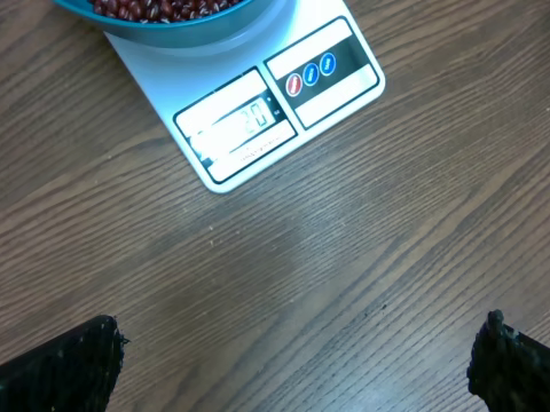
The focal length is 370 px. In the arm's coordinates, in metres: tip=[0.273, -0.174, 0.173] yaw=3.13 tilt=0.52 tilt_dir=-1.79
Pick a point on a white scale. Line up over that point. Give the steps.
White scale: at (248, 93)
Where the gripper would land: (274, 264)
Error right in the image: about -0.020 m
Error up in the image: about 0.120 m
Image right, in the arm's axes = (cos(yaw), sin(yaw)) = (cos(3.13), sin(3.13)) = (-1.000, 0.012)
Image up, in the arm's axes = (-sin(yaw), cos(yaw)) = (-0.012, -1.000)
Move = error right * image right + error up * image up = -0.020 * (-1.000, 0.012) + 0.120 * (-0.012, -1.000) = (0.019, -0.120) m
Target = tip + move = (0.273, -0.174) + (0.019, -0.120) = (0.292, -0.294) m
Length of the move = sqrt(0.019^2 + (-0.120)^2) = 0.121 m
Lined up to begin with (within 0.02 m)? 0.121 >= 0.02, so no
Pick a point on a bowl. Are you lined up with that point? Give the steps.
Bowl: at (199, 32)
Where the gripper would land: (274, 264)
Error right in the image: about -0.046 m
Error up in the image: about 0.134 m
Image right, in the arm's axes = (cos(yaw), sin(yaw)) = (cos(3.13), sin(3.13)) = (-1.000, 0.012)
Image up, in the arm's axes = (-sin(yaw), cos(yaw)) = (-0.012, -1.000)
Move = error right * image right + error up * image up = -0.046 * (-1.000, 0.012) + 0.134 * (-0.012, -1.000) = (0.044, -0.135) m
Target = tip + move = (0.273, -0.174) + (0.044, -0.135) = (0.317, -0.309) m
Length of the move = sqrt(0.044^2 + (-0.135)^2) = 0.142 m
Lined up (within 0.02 m)? 0.142 >= 0.02, so no
